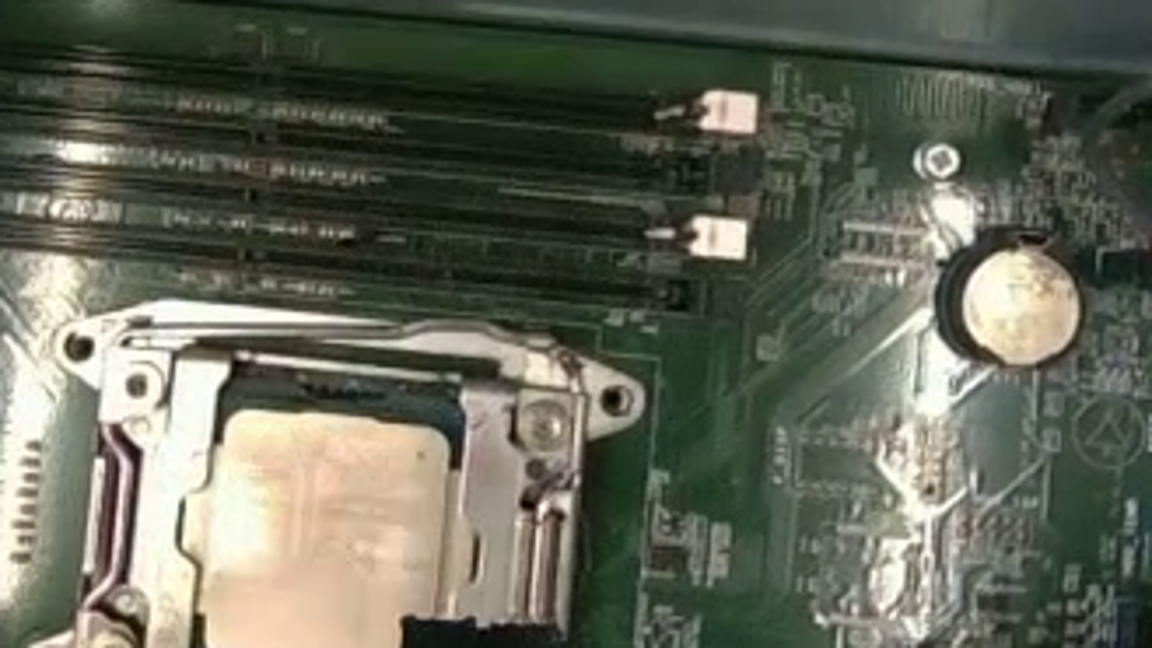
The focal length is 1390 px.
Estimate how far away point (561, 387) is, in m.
0.240
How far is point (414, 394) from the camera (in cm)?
24.1
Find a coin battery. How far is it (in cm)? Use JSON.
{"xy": [1006, 309], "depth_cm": 23.6}
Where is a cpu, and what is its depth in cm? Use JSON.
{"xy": [320, 530], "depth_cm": 23.5}
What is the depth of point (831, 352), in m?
0.242
